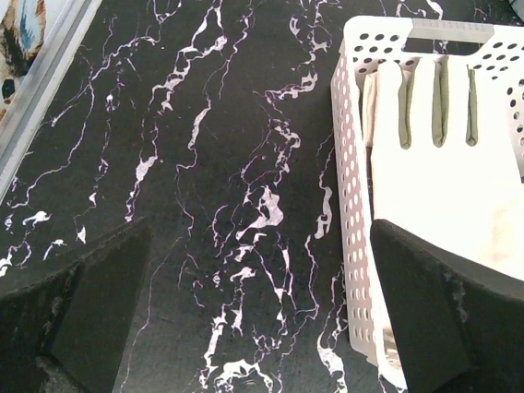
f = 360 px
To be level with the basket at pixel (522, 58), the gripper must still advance 24.3 cm.
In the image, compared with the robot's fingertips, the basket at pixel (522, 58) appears higher.
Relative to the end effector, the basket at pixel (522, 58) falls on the right.
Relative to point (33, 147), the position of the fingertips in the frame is lower.
